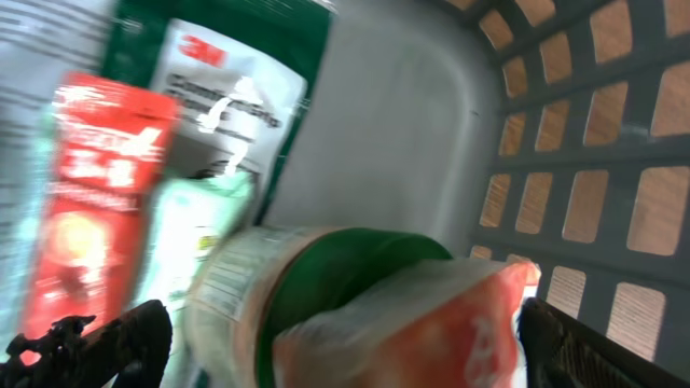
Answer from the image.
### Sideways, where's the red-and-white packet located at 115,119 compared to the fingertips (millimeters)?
left: 71

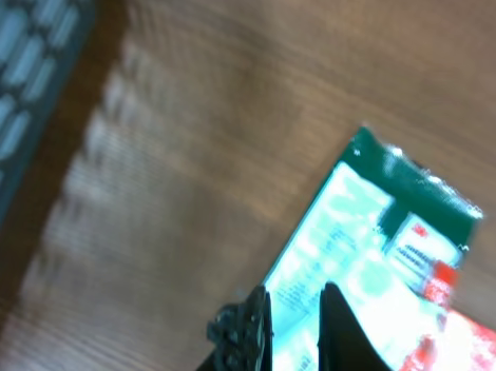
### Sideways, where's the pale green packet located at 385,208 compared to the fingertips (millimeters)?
right: 70

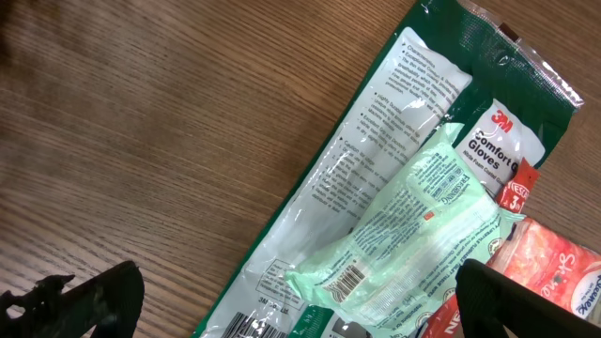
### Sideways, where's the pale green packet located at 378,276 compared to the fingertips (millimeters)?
right: 42

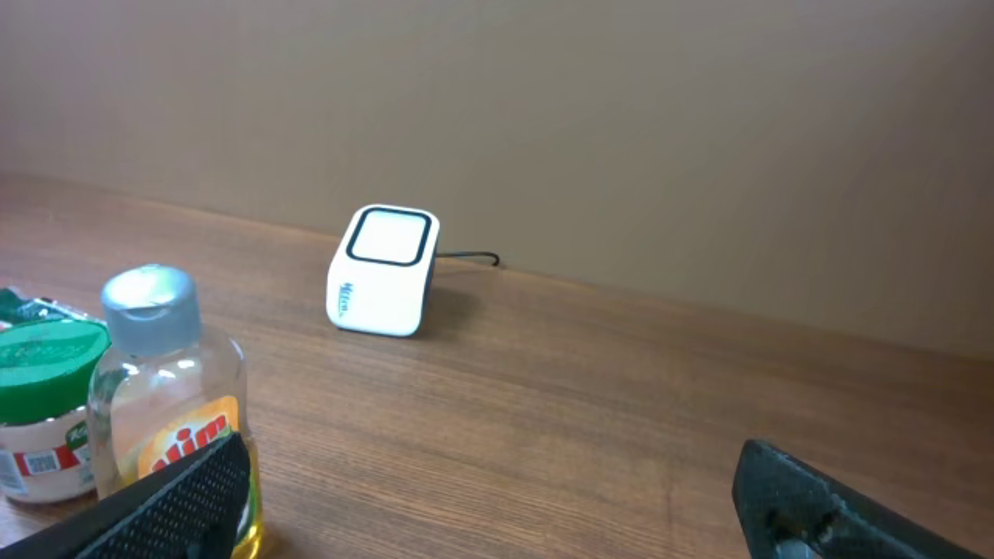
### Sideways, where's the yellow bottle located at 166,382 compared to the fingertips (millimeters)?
left: 128

